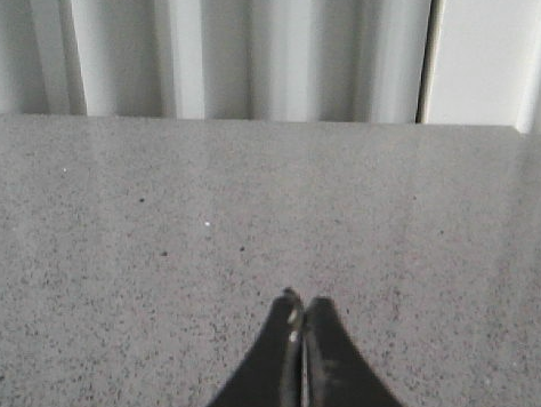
For this image, determine the depth of the surface at (393, 311). Use a full sentence. Answer: The camera sees the surface at (393, 311) at a depth of 38.3cm.
Find the distance between the surface at (490, 351) and the camera. Use a full sentence. Answer: From where the picture was taken, the surface at (490, 351) is about 34.9cm away.
I want to know how far the surface at (501, 393) is from the camera. Use a full sentence. Answer: The z-distance from the camera to the surface at (501, 393) is 32.0cm.
What's the distance to the surface at (228, 396) from the camera position? Use a full sentence. Answer: The surface at (228, 396) appears at a camera distance of 7.9cm.
